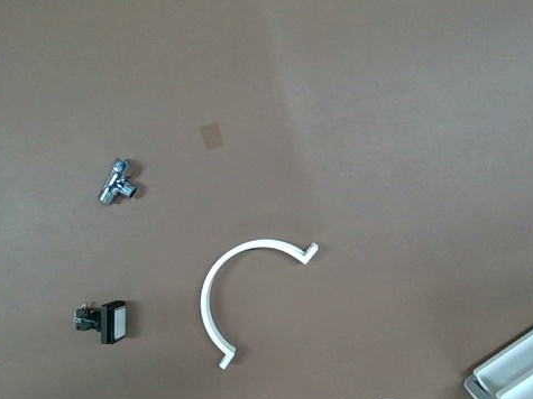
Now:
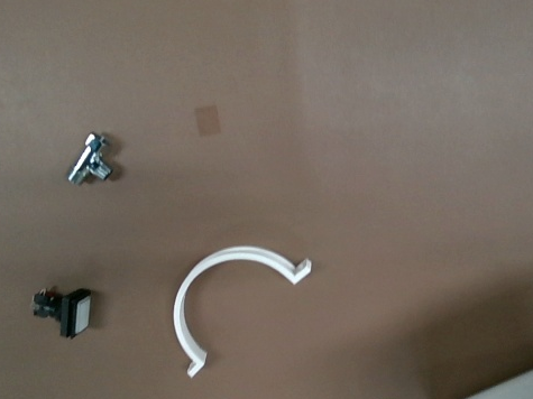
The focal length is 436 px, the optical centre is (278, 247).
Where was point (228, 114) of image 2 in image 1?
[228, 128]
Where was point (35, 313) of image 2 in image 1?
[77, 326]
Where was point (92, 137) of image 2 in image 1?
[117, 163]
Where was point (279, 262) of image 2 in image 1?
[289, 248]
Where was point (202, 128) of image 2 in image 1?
[208, 142]
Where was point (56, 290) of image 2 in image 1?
[95, 305]
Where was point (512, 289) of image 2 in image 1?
[506, 245]
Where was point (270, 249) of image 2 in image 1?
[280, 239]
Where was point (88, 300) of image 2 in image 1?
[123, 309]
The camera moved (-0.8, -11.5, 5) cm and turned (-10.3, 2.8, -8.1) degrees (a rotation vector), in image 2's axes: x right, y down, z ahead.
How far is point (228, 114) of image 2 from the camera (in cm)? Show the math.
Same point in image 1: (228, 128)
Lens distortion: small
Corrected for the turn = (228, 128) rotated by (10.3, -2.8, 8.1) degrees = (226, 29)
Disparity in y = 29 - 114 = -85 px
Pixels from centre = 29 - 247 = -218 px
Depth = (focal length × move down - pixels from centre × move ahead) / disparity = (436 × (-11.5) - (-218) × 5) / (-85) = (-5014 - (-1090)) / (-85) = -3924 / (-85) = 46.2 cm
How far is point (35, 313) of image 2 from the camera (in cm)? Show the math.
Same point in image 1: (77, 326)
Lens distortion: small
Corrected for the turn = (77, 326) rotated by (10.3, -2.8, 8.1) degrees = (49, 217)
Disparity in y = 217 - 313 = -96 px
Pixels from centre = 217 - 247 = -30 px
Depth = (focal length × move down - pixels from centre × move ahead) / disparity = (436 × (-11.5) - (-30) × 5) / (-96) = (-5014 - (-150)) / (-96) = -4864 / (-96) = 50.7 cm
